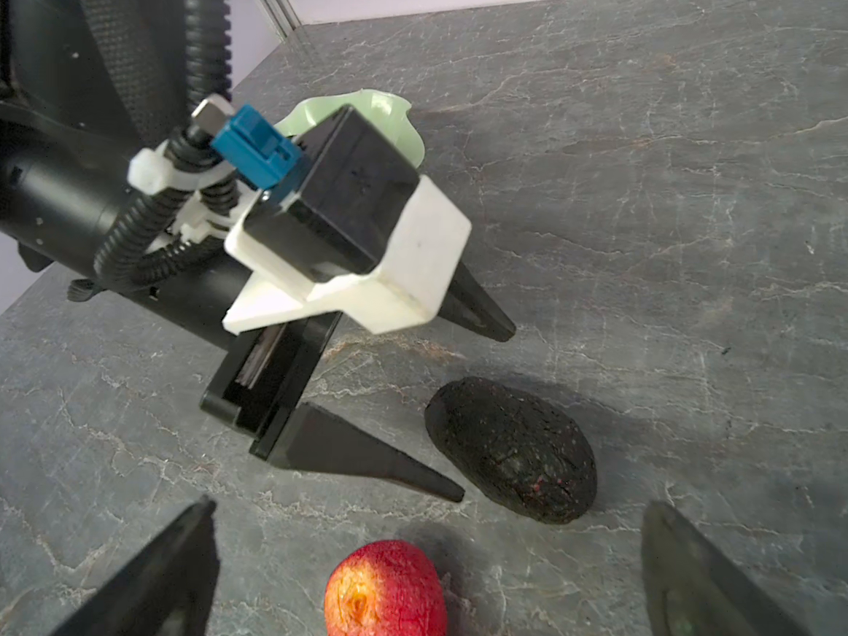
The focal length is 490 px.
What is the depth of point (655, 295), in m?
0.284
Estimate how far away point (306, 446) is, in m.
0.163
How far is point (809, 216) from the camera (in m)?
0.277
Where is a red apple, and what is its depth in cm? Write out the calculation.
Position in the image: (383, 603)
Edge pixels: (327, 628), (445, 608)
Size in pixels = sqrt((445 - 327)**2 + (628 - 608)**2) = 120 px
Physical size ~ 4.9 cm
Depth = focal length * physical size / size in pixels = 490 * 4.9 / 120 = 20.0 cm
